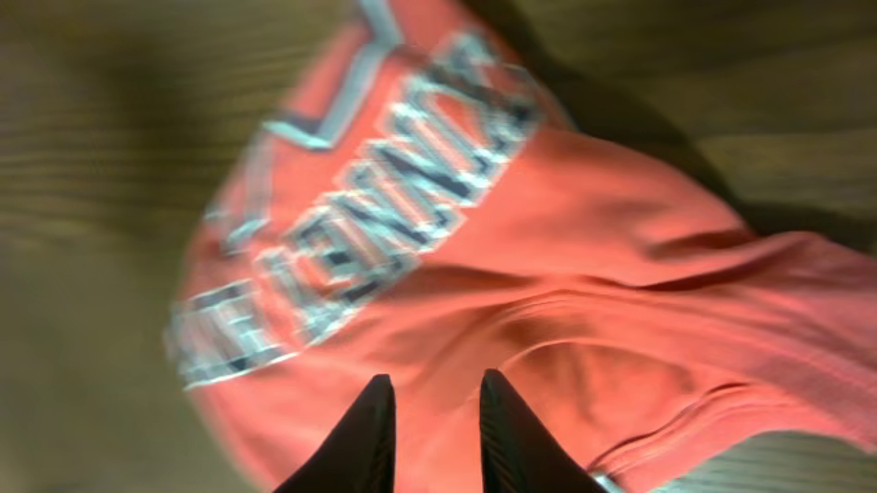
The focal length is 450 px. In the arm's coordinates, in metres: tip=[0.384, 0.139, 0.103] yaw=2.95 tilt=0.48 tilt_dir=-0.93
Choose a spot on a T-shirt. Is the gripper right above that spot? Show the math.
T-shirt: pixel (440, 240)
Where the gripper would land: (518, 304)
Gap right in the image ≈ -0.032 m
Gap up in the image ≈ 0.025 m
Image right, in the arm's axes = (cos(yaw), sin(yaw)) = (cos(2.95), sin(2.95)) = (-0.982, 0.190)
Image up, in the arm's axes = (-sin(yaw), cos(yaw)) = (-0.190, -0.982)
Move = gap right × image right + gap up × image up = -0.032 × (-0.982, 0.190) + 0.025 × (-0.190, -0.982) = (0.027, -0.031) m
New position = tip + move = (0.384, 0.139) + (0.027, -0.031) = (0.411, 0.108) m
Length of the move = √(0.027² + (-0.031)²) = 0.041 m
Lined up (within 0.02 m)? 0.041 ≥ 0.02, so no
